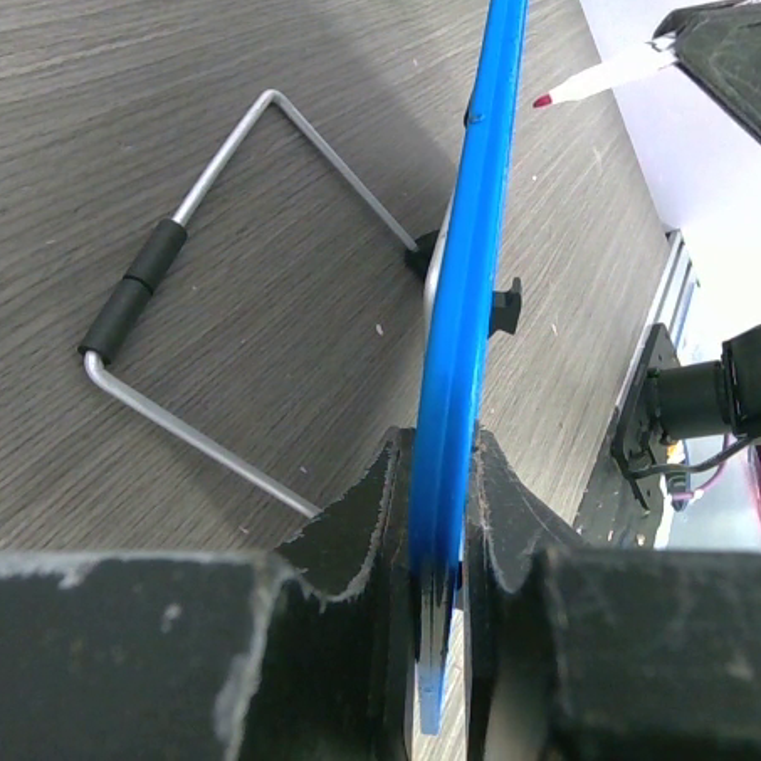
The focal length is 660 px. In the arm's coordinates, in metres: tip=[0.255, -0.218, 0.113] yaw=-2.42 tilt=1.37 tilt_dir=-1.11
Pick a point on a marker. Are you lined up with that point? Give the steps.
Marker: pixel (644, 59)
Going straight down, the gripper lands at: (182, 490)
Gap right in the picture ≈ 0.065 m
Gap up in the picture ≈ 0.140 m
Picture right, in the arm's axes = (cos(yaw), sin(yaw)) = (cos(-2.42), sin(-2.42)) = (-0.751, -0.661)
Picture up, in the arm's axes = (-sin(yaw), cos(yaw)) = (0.661, -0.751)
Move = gap right · picture right + gap up · picture up = 0.065 · (-0.751, -0.661) + 0.140 · (0.661, -0.751) = (0.044, -0.148) m
Goal = tip + move = (0.255, -0.218) + (0.044, -0.148) = (0.299, -0.366) m
Distance to move = √(0.044² + (-0.148)²) = 0.154 m
Lined up (within 0.02 m)? 0.154 ≥ 0.02, so no
